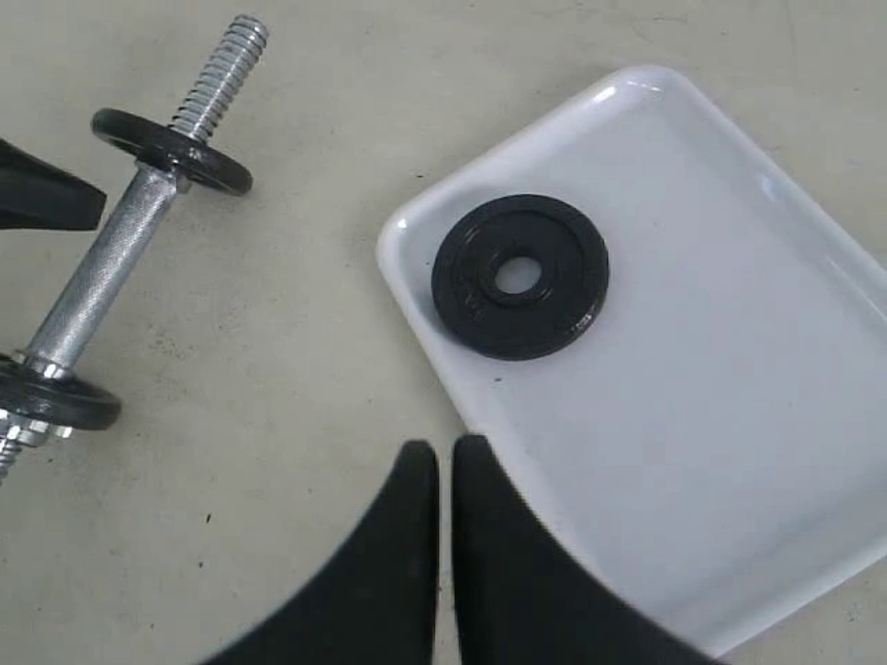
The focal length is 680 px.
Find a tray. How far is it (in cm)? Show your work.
Position in the image: (721, 416)
Opposite edges: (534, 124), (828, 589)
Size in pixels = sqrt((828 - 534)^2 + (589 - 124)^2) = 550 px
True size ≈ 26.4 cm
Distance = focal length * true size / size in pixels = 680 * 26.4 / 550 = 32.6 cm
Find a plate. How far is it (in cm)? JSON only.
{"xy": [571, 298], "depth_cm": 33.7}
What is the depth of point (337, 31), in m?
0.480
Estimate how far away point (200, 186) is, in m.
0.457
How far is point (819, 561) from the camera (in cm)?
27.6
